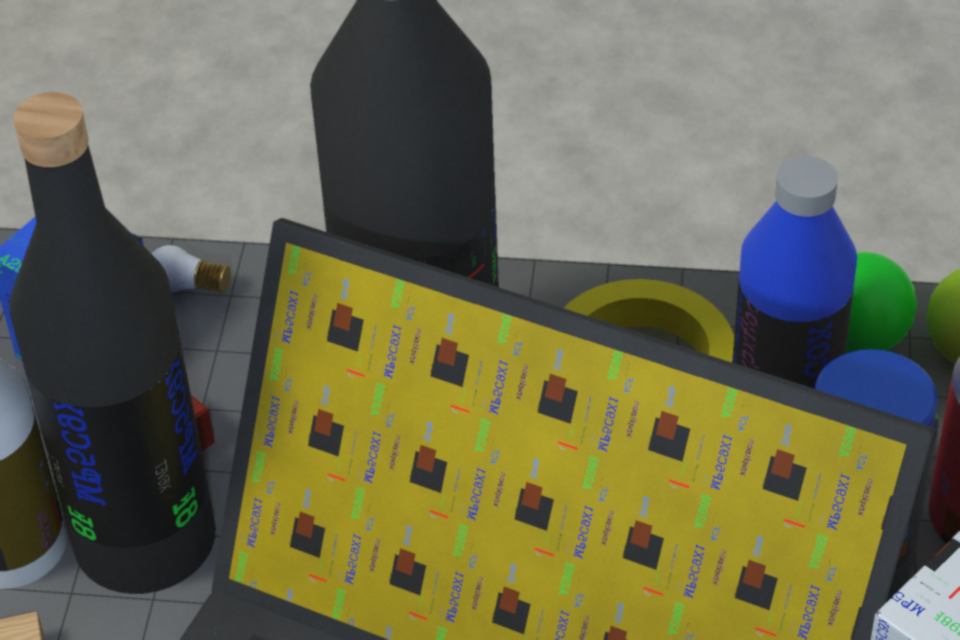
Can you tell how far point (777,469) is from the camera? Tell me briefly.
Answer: Looks like 1.020 metres.
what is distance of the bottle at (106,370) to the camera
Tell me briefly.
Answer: 1.045 metres, roughly.
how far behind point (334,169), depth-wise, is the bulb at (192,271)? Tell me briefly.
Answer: Looks like 0.210 metres.
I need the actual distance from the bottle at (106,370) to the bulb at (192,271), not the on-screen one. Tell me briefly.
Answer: Just about 0.262 metres.
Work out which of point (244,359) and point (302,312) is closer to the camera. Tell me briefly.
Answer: Point (302,312), it seems.
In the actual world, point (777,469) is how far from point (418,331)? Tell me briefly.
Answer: Roughly 0.184 metres.
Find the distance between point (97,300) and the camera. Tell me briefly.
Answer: Its depth is about 1.026 metres.
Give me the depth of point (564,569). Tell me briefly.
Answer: Approximately 1.075 metres.
